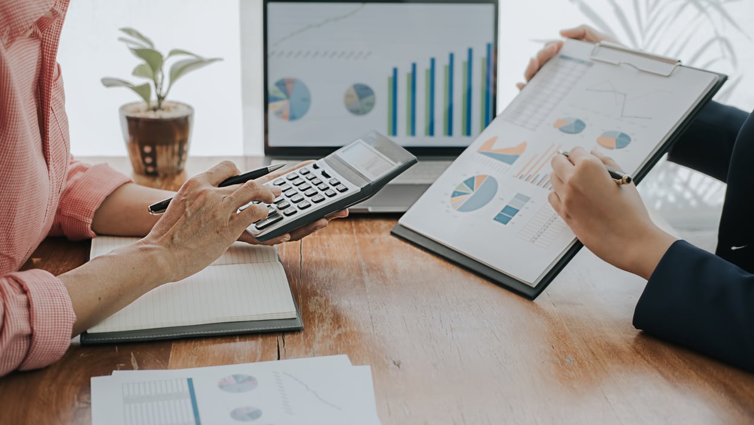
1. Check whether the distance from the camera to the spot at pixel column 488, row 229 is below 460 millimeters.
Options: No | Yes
No
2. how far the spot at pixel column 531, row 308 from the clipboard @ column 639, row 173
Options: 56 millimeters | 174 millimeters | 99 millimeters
174 millimeters
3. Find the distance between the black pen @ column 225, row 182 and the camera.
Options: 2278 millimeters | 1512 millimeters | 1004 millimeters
1004 millimeters
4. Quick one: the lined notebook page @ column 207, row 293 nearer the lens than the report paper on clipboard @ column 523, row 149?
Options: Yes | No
Yes
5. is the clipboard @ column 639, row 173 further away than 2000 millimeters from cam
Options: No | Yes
No
